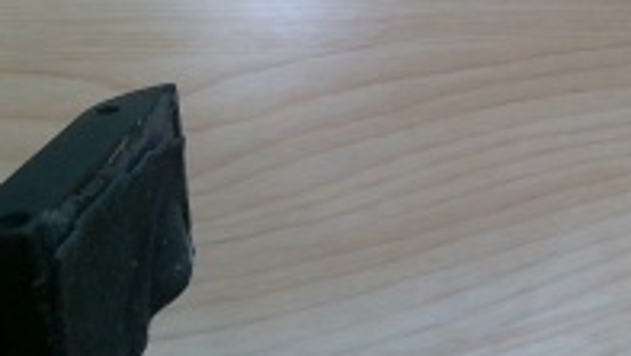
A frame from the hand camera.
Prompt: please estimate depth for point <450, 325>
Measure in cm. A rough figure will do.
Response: It's roughly 14 cm from the lens.

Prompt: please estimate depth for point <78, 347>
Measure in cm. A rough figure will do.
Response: It's roughly 7 cm from the lens.

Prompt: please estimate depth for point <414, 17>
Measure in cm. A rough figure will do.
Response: It's roughly 20 cm from the lens.

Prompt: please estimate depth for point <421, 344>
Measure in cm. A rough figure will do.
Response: It's roughly 13 cm from the lens.

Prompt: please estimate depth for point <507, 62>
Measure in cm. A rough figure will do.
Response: It's roughly 19 cm from the lens.

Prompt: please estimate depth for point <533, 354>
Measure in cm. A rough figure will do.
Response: It's roughly 14 cm from the lens.

